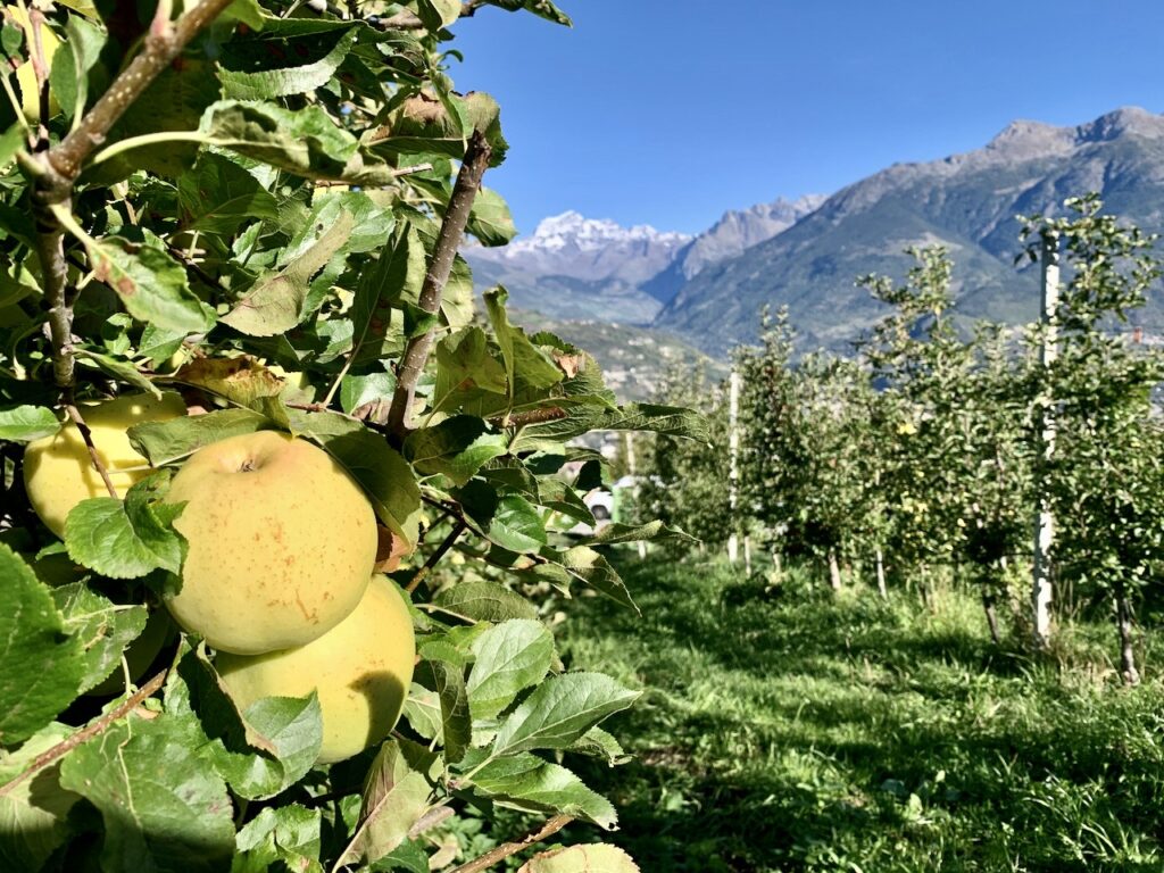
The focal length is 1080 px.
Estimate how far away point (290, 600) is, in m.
0.387
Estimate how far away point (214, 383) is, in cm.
41.0
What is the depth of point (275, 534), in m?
0.387
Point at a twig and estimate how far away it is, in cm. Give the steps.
Location: (439, 280)
Edge pixels: (395, 433), (481, 133)
Apparent size = √((481 - 395)² + (433 - 133)²) = 312 px
Real size ≈ 11.5 cm
Distance from the camera = focal length × real size / apparent size = 1080 × 11.5 / 312 = 39.8 cm
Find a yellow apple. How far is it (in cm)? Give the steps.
Location: (268, 542)
Edge pixels: (260, 651), (275, 431)
Apparent size = √((275 - 260)² + (651 - 431)²) = 221 px
Real size ≈ 8.0 cm
Distance from the camera = focal length × real size / apparent size = 1080 × 8.0 / 221 = 39.1 cm
